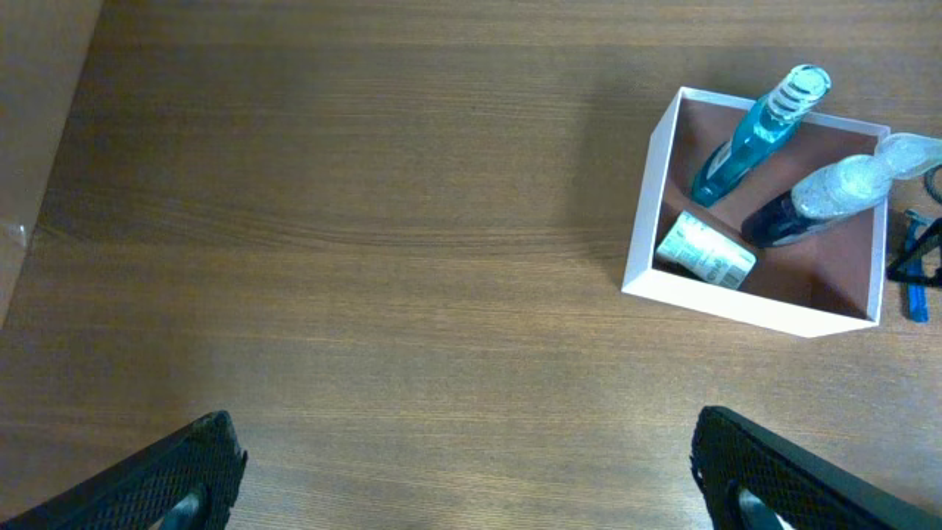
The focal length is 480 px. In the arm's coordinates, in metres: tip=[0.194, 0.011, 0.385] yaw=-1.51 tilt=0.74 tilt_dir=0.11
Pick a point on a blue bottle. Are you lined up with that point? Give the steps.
Blue bottle: at (767, 127)
Spot straight below the gripper: (491, 412)
Offset right in the image ≈ 0.234 m
Offset up in the image ≈ 0.230 m
Image right, in the arm's axes = (cos(yaw), sin(yaw)) = (cos(-1.51), sin(-1.51)) = (0.061, -0.998)
Image up, in the arm's axes = (-sin(yaw), cos(yaw)) = (0.998, 0.061)
Move = offset right × image right + offset up × image up = 0.234 × (0.061, -0.998) + 0.230 × (0.998, 0.061) = (0.244, -0.220) m
Target = tip + move = (0.194, 0.011) + (0.244, -0.220) = (0.438, -0.209) m
Length of the move = √(0.244² + (-0.220)²) = 0.329 m
Lined up (within 0.02 m)? 0.329 ≥ 0.02, so no
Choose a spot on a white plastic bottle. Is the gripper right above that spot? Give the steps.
White plastic bottle: at (845, 189)
Spot straight below the gripper: (491, 412)
Offset right in the image ≈ 0.296 m
Offset up in the image ≈ 0.178 m
Image right, in the arm's axes = (cos(yaw), sin(yaw)) = (cos(-1.51), sin(-1.51)) = (0.061, -0.998)
Image up, in the arm's axes = (-sin(yaw), cos(yaw)) = (0.998, 0.061)
Move = offset right × image right + offset up × image up = 0.296 × (0.061, -0.998) + 0.178 × (0.998, 0.061) = (0.196, -0.285) m
Target = tip + move = (0.194, 0.011) + (0.196, -0.285) = (0.390, -0.274) m
Length of the move = √(0.196² + (-0.285)²) = 0.346 m
Lined up (within 0.02 m)? 0.346 ≥ 0.02, so no
